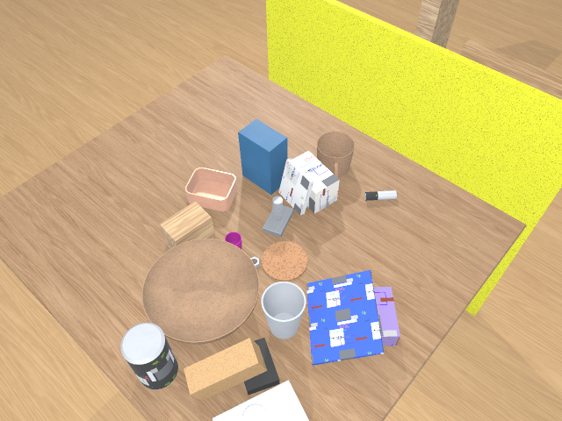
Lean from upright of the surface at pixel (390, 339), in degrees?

2°.

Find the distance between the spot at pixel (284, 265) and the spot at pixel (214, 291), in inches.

5.6 inches.

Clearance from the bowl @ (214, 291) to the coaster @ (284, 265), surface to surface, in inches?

1.9 inches.

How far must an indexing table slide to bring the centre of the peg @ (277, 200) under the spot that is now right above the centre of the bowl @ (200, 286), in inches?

9.1 inches.

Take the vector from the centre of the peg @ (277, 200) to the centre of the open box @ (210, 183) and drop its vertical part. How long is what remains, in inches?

6.2 inches.

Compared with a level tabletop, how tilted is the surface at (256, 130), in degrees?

0°.

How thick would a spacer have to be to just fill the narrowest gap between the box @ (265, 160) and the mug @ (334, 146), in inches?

2.9 inches.

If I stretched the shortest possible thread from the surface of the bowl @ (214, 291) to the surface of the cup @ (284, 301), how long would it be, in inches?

0.6 inches.

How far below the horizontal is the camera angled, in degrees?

52°.

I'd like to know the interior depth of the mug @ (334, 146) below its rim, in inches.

2.5 inches.

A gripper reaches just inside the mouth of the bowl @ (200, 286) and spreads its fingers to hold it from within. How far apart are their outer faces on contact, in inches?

7.9 inches.

